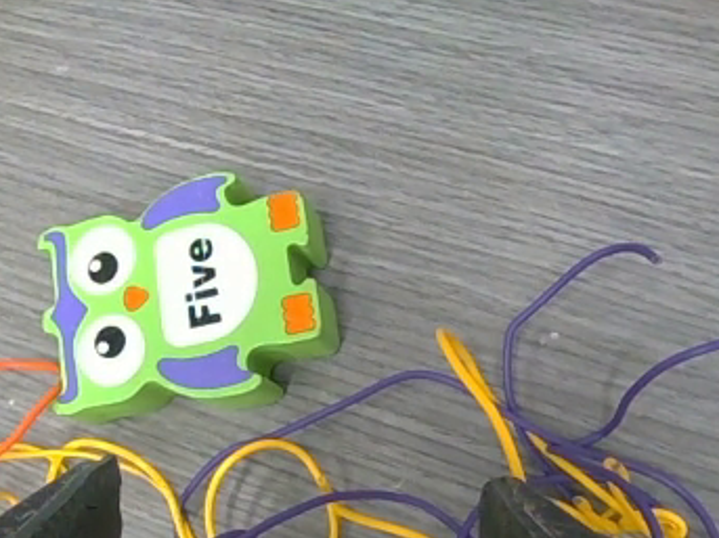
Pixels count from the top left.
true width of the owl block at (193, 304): 6.6 centimetres
